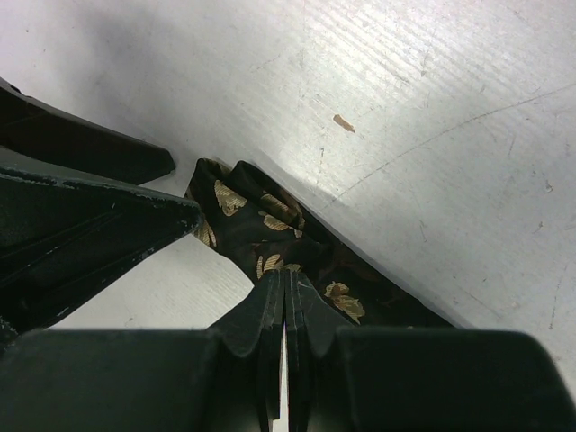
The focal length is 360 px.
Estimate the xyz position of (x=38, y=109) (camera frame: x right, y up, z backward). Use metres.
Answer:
(-0.118, 0.050, -0.166)

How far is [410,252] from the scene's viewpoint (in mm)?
174

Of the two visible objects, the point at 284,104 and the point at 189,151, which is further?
the point at 189,151

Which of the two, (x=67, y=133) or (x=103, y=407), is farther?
(x=67, y=133)

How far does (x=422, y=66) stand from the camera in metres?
0.151

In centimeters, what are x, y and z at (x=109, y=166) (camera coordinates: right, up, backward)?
(-9.6, 2.7, -19.2)

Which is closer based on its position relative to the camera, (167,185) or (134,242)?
(134,242)

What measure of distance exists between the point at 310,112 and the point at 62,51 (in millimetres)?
170

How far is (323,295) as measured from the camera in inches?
7.14

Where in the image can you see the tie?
(261, 225)

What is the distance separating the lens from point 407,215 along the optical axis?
17.0cm

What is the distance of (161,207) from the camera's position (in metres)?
0.144

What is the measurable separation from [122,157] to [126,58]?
0.203 ft

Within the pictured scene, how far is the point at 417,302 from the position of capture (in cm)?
17.1

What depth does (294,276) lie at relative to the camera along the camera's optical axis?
12.4 cm

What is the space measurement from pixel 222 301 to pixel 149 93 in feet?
0.438

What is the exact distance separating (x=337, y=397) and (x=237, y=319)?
57 millimetres

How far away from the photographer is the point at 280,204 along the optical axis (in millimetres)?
173
